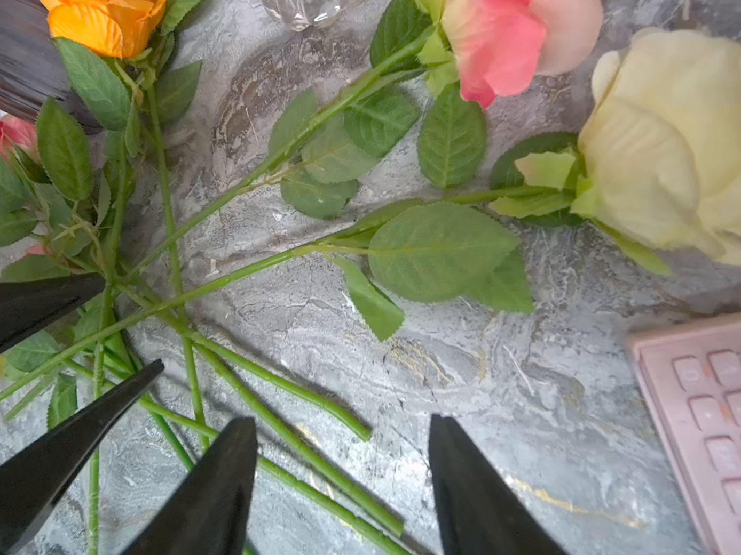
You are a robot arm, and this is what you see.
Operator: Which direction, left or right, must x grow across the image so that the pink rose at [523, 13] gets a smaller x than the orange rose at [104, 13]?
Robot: Left
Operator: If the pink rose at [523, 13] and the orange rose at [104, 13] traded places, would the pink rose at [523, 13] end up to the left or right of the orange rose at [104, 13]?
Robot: Left
